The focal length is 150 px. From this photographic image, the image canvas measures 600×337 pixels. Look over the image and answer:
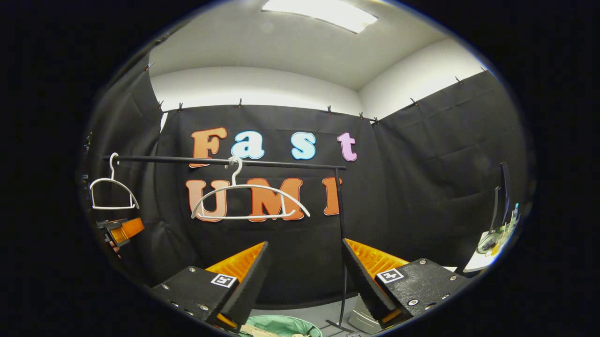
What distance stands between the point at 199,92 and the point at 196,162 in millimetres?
1689

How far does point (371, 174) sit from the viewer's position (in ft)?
4.249

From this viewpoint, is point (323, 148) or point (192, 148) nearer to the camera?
point (192, 148)

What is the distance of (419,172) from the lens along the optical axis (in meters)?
1.007

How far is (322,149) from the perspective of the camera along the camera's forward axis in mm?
1193

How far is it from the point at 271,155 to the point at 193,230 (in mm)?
835

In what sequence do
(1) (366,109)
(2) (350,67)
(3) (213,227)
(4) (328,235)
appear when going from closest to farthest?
(3) (213,227), (4) (328,235), (2) (350,67), (1) (366,109)

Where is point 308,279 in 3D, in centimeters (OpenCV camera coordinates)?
(5.6, 93.7, 86.5)

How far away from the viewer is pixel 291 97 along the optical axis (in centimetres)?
188.1

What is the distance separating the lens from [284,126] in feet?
3.776

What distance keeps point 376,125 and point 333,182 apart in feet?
3.271

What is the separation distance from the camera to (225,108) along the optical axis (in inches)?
40.81

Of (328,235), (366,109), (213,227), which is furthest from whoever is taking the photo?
(366,109)

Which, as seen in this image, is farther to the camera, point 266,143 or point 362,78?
point 362,78

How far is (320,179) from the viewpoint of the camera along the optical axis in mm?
1117

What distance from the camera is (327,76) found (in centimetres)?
212.6

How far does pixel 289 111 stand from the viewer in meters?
1.218

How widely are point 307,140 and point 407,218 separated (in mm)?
1200

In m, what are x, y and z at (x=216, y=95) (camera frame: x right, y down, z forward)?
(-1.020, -1.053, 1.366)

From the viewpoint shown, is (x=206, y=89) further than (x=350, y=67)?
No

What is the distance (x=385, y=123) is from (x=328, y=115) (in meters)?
0.670

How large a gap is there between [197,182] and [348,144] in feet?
4.164

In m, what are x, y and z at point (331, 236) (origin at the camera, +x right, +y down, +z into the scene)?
(0.226, 0.547, 1.009)
